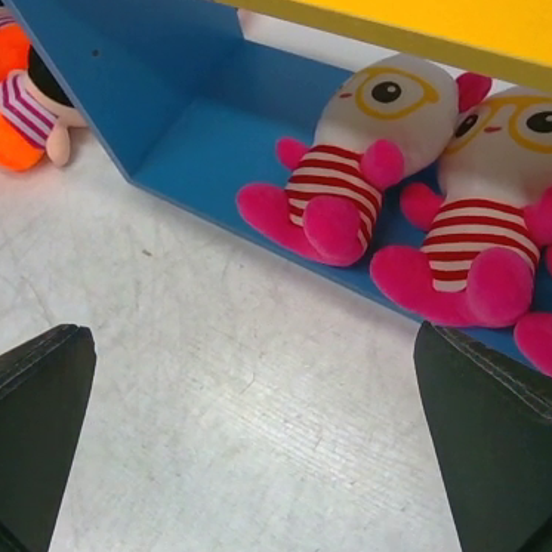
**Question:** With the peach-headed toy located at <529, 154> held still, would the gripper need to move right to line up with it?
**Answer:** yep

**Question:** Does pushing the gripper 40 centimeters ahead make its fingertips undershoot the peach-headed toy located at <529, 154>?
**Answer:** nope

